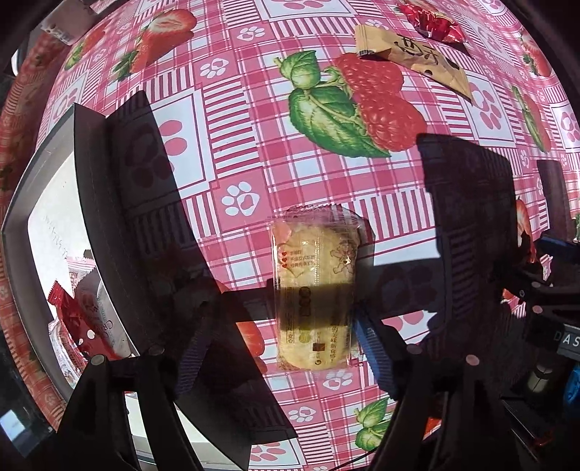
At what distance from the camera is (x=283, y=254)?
11.6 cm

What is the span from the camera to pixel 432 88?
0.126 m

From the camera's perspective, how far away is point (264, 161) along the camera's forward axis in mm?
138

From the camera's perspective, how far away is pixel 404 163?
0.135 m

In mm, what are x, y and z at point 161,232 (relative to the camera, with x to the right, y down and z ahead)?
(-90, -10, 144)

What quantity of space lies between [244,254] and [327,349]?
0.079 m

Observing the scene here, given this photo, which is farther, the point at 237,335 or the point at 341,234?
the point at 237,335

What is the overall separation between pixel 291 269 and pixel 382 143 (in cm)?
10.7

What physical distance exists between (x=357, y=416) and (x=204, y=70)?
33.1 centimetres

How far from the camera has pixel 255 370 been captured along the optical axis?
154mm

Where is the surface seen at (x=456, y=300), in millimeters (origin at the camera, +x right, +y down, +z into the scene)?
(144, 47, 145)

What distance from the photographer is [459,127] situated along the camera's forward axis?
5.06 inches

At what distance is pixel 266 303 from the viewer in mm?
148

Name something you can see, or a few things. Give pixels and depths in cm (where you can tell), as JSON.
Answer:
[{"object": "grey box", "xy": [40, 225]}, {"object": "clear-wrapped yellow cake", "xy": [314, 293]}, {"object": "tablecloth", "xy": [254, 109], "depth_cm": 13.4}, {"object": "tan snack packet", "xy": [416, 58]}, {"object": "red wrapped candy", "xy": [430, 22]}]

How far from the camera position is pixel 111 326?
0.417ft

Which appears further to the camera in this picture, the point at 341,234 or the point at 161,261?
the point at 161,261

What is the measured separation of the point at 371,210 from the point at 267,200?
0.225 ft
